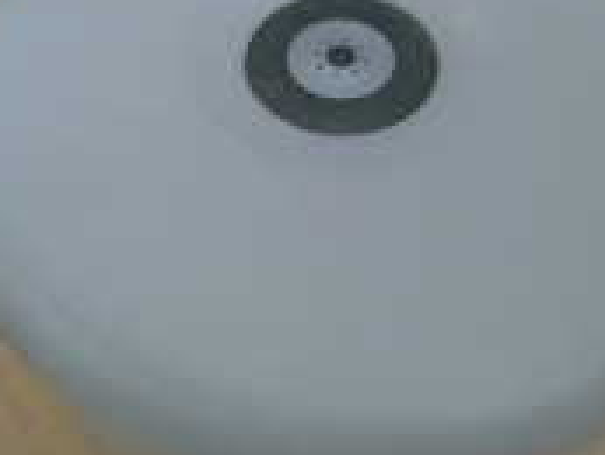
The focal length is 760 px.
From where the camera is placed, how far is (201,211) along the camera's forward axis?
6.1cm

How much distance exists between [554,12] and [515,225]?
0.023 m

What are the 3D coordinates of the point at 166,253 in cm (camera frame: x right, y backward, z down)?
(-1.1, -5.9, 0.2)

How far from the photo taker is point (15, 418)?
0.179 m

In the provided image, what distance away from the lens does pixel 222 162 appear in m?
0.063

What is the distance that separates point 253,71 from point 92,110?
1.5 centimetres

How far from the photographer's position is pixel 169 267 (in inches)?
2.31

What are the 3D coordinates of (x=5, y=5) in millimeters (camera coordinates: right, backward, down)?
(-29, -72, -22)

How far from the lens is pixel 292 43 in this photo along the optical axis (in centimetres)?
6.9

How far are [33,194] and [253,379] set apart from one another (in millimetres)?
24

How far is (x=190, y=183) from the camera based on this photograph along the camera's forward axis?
6.2cm

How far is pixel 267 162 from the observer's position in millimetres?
63

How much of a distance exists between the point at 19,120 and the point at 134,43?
0.013m

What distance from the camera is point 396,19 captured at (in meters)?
0.070

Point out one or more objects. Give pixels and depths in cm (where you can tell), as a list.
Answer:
- grey ring (337,68)
- white cylinder (354,194): 6.2 cm
